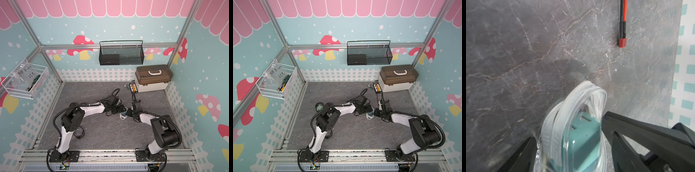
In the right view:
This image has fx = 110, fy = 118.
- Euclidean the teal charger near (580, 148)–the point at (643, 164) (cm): 5
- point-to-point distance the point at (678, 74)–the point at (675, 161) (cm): 44
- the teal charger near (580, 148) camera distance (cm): 10
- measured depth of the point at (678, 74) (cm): 43
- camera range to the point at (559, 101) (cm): 11
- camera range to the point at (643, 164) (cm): 7
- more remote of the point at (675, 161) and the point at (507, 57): point at (675, 161)
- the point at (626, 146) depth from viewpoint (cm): 8
